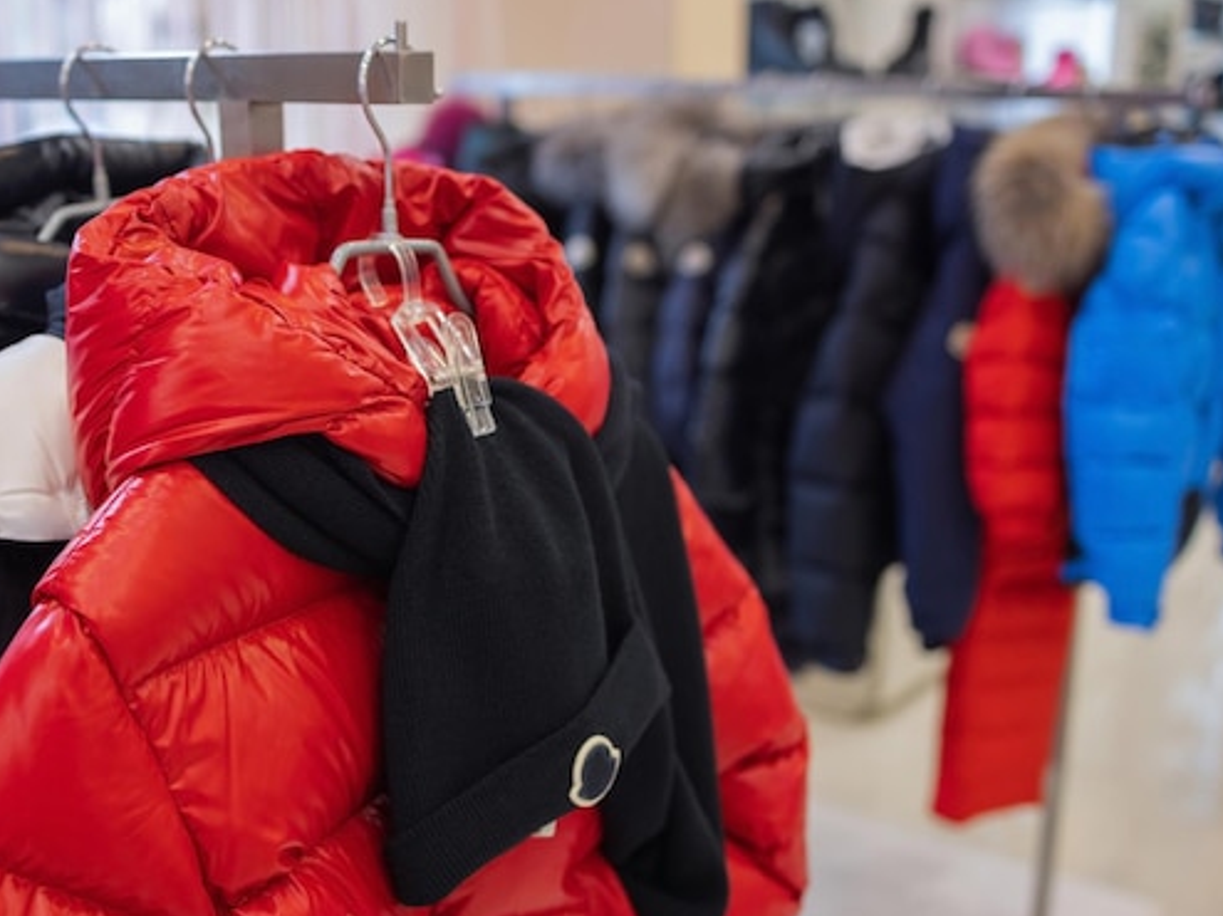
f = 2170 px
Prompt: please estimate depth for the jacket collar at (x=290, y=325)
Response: 1.24 m.

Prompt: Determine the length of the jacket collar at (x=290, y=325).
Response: 0.30 m.

